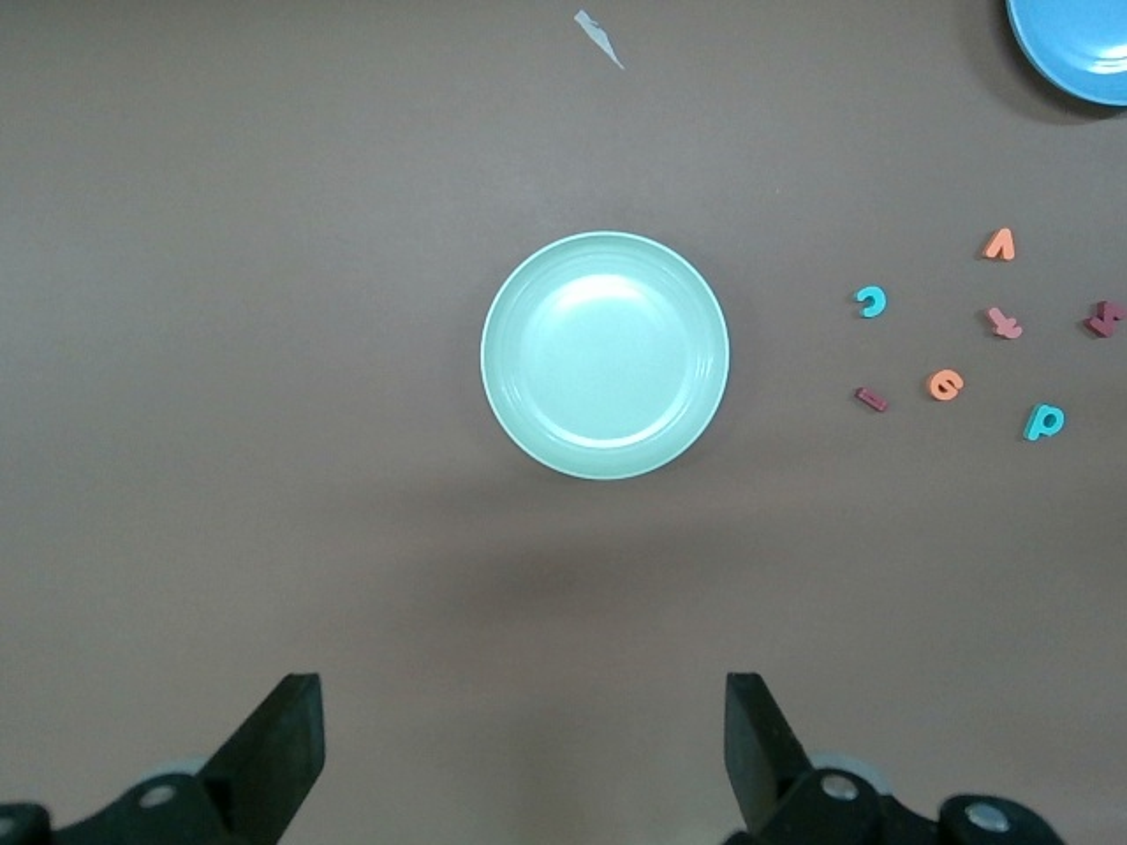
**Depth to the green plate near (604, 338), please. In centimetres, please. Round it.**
56 centimetres

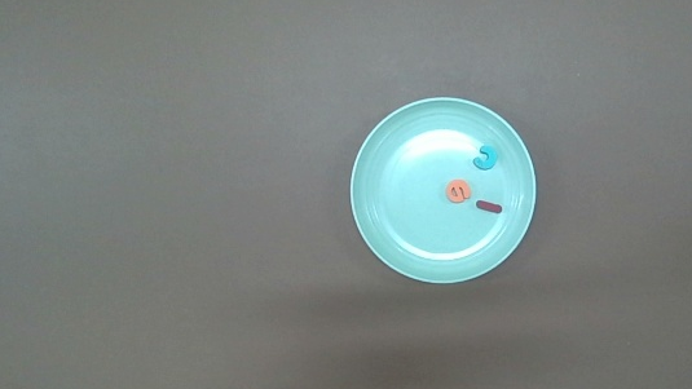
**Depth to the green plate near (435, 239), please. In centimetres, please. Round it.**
56 centimetres

